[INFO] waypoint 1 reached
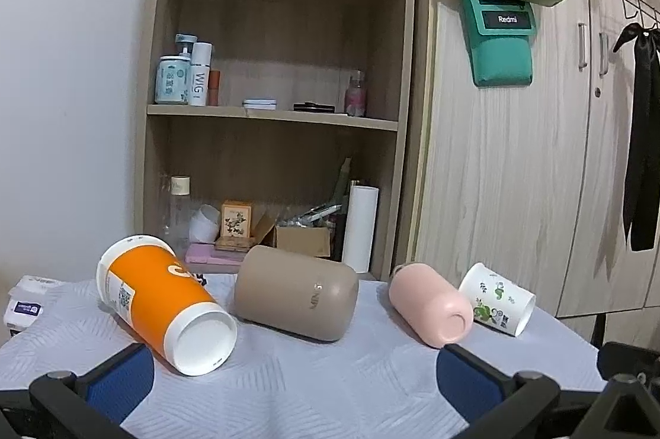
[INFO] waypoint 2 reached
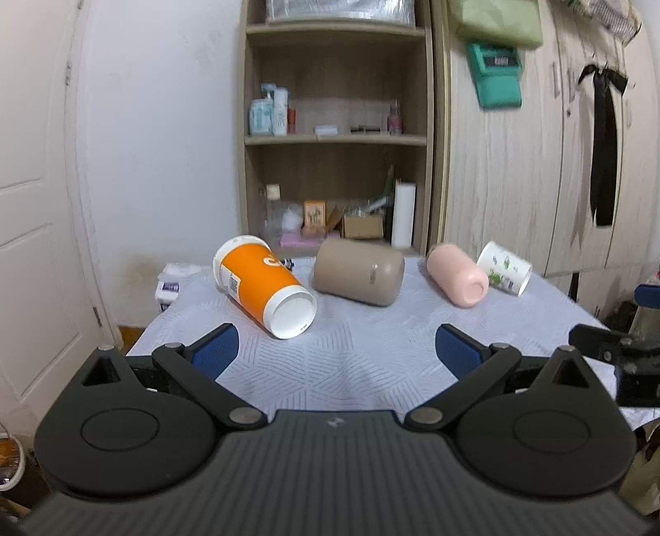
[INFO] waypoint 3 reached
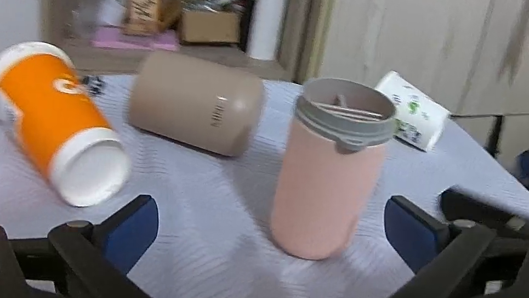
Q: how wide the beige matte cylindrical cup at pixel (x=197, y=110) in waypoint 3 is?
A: 7.4 cm
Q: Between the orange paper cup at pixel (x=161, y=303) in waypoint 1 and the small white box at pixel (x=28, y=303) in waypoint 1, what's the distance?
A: 72.9 cm
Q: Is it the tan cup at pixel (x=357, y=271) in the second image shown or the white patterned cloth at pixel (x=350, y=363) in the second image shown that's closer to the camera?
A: The white patterned cloth
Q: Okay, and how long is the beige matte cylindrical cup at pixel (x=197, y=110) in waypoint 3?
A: 11.1 cm
